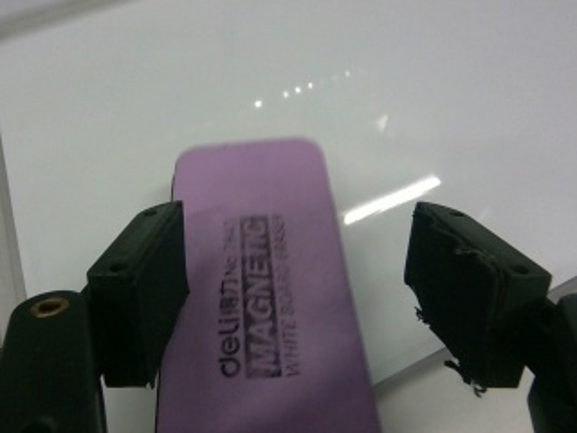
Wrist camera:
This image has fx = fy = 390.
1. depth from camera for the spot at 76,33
207 mm
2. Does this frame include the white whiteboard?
yep
